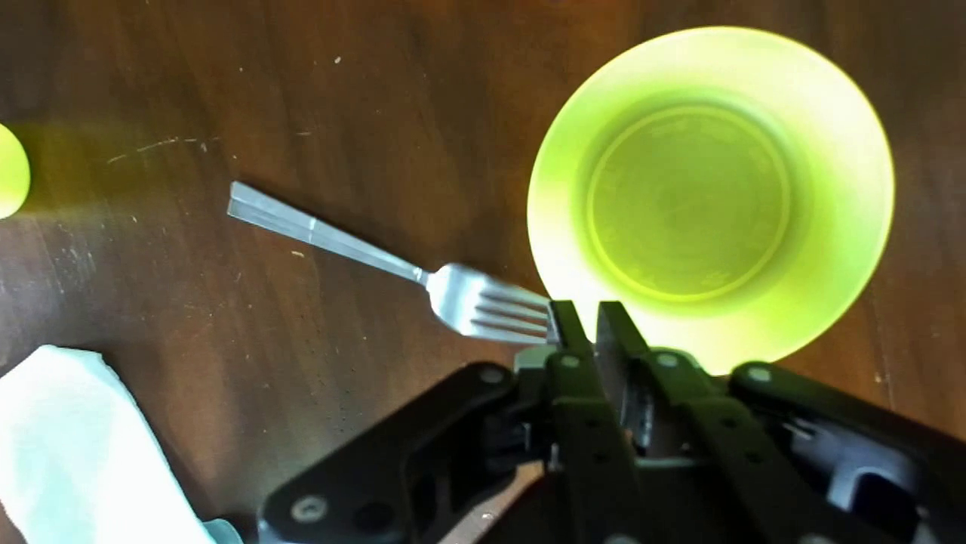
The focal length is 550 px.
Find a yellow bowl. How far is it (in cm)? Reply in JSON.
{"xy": [709, 201], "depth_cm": 23.6}
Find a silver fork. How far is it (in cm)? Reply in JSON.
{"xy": [487, 308], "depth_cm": 26.6}
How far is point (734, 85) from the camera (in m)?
0.21
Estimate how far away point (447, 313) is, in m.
0.27
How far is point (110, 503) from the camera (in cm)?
34.7
